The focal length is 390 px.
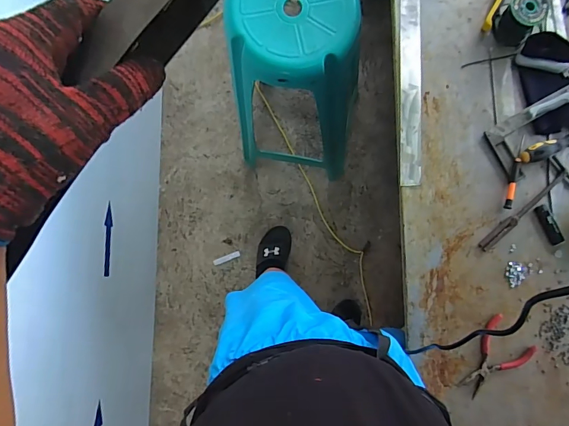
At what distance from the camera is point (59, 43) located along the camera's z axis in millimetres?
244

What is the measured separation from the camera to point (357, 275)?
56.54 inches

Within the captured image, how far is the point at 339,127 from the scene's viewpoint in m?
1.14

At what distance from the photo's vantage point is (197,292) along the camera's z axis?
1471 millimetres

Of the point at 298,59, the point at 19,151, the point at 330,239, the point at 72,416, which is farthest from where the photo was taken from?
the point at 330,239

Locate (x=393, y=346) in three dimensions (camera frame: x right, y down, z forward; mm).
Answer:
(164, 201, 556)

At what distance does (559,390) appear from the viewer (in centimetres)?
64.6

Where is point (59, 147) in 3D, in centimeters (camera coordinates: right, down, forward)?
(-11.6, -3.3, 22.2)

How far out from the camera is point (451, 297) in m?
0.68

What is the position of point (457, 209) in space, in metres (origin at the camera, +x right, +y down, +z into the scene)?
(0.326, -0.006, 0.700)

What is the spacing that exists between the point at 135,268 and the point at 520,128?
121.0cm

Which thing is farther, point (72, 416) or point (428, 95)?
point (72, 416)

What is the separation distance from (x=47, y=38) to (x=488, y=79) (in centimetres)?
73.7

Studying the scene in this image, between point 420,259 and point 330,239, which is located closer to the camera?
point 420,259

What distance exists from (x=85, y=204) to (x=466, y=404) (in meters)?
1.07

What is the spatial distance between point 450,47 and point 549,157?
28.5 cm

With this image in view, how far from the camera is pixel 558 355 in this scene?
657 millimetres

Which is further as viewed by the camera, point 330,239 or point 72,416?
point 330,239

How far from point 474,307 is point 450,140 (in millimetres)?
319

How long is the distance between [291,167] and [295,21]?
2.347 feet

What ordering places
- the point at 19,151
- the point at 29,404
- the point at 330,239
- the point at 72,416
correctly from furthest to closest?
the point at 330,239 → the point at 72,416 → the point at 29,404 → the point at 19,151

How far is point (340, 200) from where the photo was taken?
1461 mm

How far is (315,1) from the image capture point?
834 millimetres
